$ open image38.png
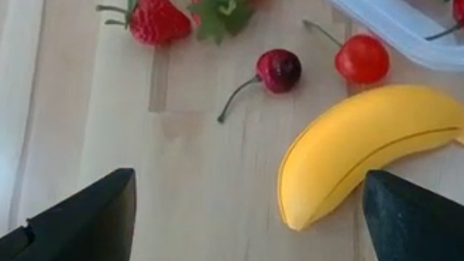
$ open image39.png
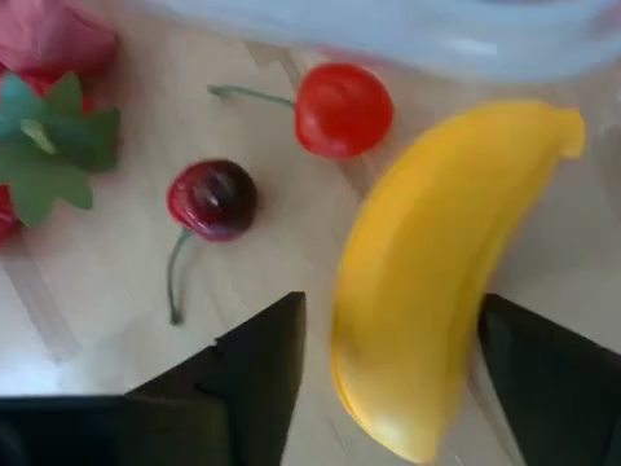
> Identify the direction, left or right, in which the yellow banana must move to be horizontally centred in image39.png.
Left
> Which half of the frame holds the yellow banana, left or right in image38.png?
Right
